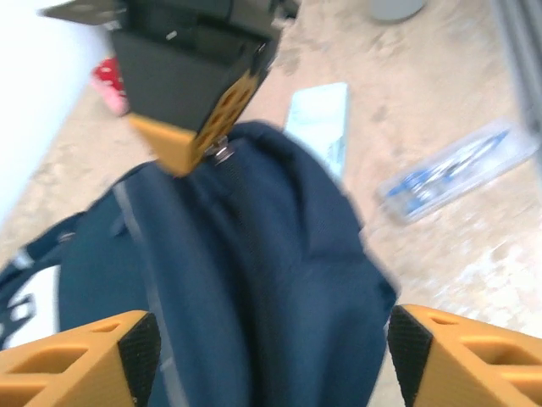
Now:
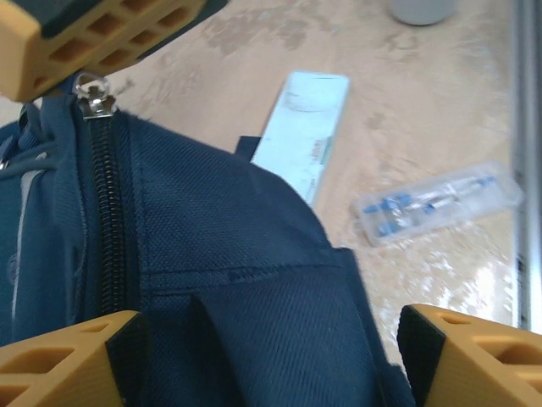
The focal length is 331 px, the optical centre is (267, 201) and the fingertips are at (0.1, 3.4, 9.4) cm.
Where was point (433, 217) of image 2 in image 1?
[455, 183]
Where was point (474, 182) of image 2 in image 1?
[488, 141]
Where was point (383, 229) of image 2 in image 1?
[410, 206]
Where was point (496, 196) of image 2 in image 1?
[514, 148]
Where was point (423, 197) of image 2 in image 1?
[442, 168]
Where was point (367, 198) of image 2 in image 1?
[389, 183]
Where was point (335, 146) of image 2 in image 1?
[348, 144]
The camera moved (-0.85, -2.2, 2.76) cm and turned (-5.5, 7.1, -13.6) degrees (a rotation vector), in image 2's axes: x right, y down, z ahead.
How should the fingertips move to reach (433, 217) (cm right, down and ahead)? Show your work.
Same point in image 1: (455, 183)
Lens distortion: small
Corrected for the turn = (455, 183) rotated by (5.5, -7.1, 13.6) degrees = (408, 191)
Parallax in y = 191 - 217 = -26 px
Pixels from centre = 191 - 201 = -10 px
Depth = (focal length · move down - pixels from centre · move ahead) / parallax = (331 · (-2.2) - (-10) · 2.76) / (-26) = (-728.2 - (-27.6)) / (-26) = -700.6 / (-26) = 26.9 cm
Right of the camera = (x - centre x) · depth / focal length = (433 - 267) · 26.9 / 331 = 13.5 cm
Down from the camera = (y - centre y) · depth / focal length = (217 - 201) · 26.9 / 331 = 1.3 cm
From the fingertips = (right, down, depth) - fingertips = (13.5, 1.3, 26.9) - (0.1, 3.4, 9.4) = (13.4, -2.1, 17.5) cm
Between the fingers? no
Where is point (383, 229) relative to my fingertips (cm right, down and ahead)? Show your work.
Same point in image 1: (410, 206)
Lens distortion: small
Corrected for the turn = (410, 206) rotated by (5.5, -7.1, 13.6) degrees = (363, 202)
Parallax in y = 202 - 229 = -27 px
Pixels from centre = 202 - 201 = 1 px
Depth = (focal length · move down - pixels from centre · move ahead) / parallax = (331 · (-2.2) - 1 · 2.76) / (-27) = (-728.2 - 2.76) / (-27) = -730.96 / (-27) = 27.1 cm
Right of the camera = (x - centre x) · depth / focal length = (383 - 267) · 27.1 / 331 = 9.5 cm
Down from the camera = (y - centre y) · depth / focal length = (229 - 201) · 27.1 / 331 = 2.3 cm
From the fingertips = (right, down, depth) - fingertips = (9.5, 2.3, 27.1) - (0.1, 3.4, 9.4) = (9.4, -1.1, 17.7) cm
Between the fingers? no
